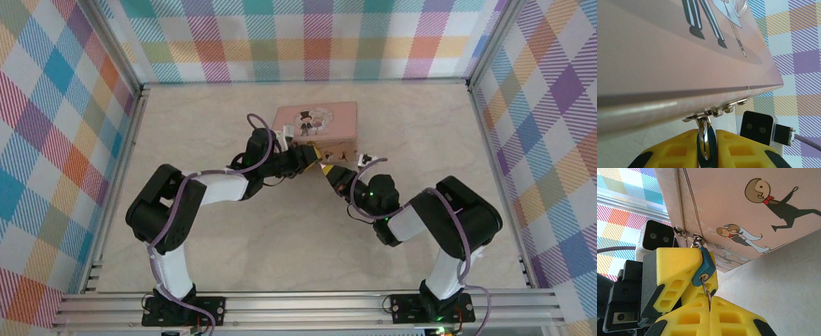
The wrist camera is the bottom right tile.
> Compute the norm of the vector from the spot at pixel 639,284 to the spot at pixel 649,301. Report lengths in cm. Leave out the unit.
4.8
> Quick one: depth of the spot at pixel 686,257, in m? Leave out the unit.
0.109
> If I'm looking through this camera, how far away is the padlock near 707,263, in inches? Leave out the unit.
4.1
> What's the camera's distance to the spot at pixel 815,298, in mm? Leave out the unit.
136
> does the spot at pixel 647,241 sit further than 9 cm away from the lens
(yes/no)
Yes.
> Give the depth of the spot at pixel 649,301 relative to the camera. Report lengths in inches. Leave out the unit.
4.1
